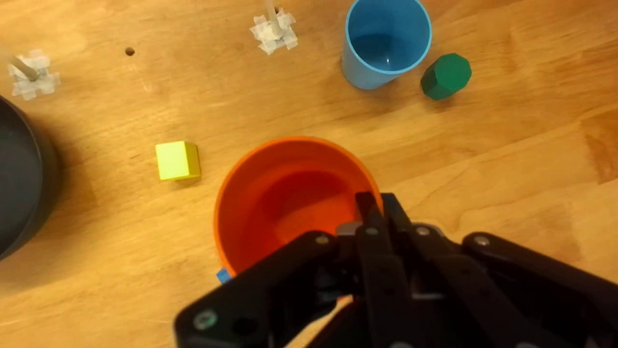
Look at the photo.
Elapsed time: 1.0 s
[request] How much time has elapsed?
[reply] The elapsed time is 1.0 s.
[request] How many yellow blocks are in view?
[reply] One yellow block
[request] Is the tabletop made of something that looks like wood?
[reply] Yes, the tabletop has a visible wood grain.
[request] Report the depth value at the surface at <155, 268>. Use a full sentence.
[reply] The camera sees the surface at <155, 268> at a depth of 365 mm.
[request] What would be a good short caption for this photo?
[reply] Robot gripper at work over a tabletop
